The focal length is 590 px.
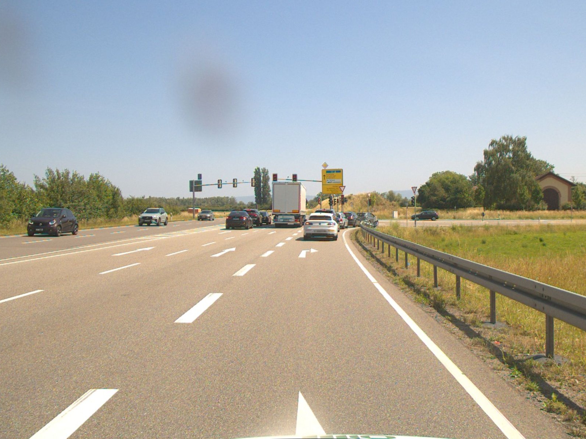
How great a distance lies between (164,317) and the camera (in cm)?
870

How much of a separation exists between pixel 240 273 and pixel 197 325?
6.57 m

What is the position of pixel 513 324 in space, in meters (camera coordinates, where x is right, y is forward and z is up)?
(3.07, 8.11, -1.39)

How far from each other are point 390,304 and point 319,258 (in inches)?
368

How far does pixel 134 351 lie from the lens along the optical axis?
6516mm

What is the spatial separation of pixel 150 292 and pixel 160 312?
2.34 metres

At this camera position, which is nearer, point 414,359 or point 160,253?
point 414,359

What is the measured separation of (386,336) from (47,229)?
30.2m

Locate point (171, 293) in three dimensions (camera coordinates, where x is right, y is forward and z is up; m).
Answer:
(-2.25, 11.05, -1.31)

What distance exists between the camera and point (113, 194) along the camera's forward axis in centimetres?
6110

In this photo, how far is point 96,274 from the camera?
46.8 feet

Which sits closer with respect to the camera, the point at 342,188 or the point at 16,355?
the point at 16,355

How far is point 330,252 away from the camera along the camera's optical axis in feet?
73.0

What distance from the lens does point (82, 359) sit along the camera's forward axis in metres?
6.32

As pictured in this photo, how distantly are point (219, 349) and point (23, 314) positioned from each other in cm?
386

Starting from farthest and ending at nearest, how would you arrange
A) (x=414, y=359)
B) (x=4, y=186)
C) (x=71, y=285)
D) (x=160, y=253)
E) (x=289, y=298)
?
1. (x=4, y=186)
2. (x=160, y=253)
3. (x=71, y=285)
4. (x=289, y=298)
5. (x=414, y=359)

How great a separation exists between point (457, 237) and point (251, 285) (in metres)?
55.0

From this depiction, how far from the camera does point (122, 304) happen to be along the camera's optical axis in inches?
386

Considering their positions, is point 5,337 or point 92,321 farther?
point 92,321

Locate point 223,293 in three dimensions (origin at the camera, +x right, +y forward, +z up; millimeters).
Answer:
(-1286, 11055, -1321)

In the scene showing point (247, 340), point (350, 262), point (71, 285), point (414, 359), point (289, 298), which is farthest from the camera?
point (350, 262)

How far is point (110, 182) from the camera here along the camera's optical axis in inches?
2349

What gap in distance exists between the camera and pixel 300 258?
19079 mm
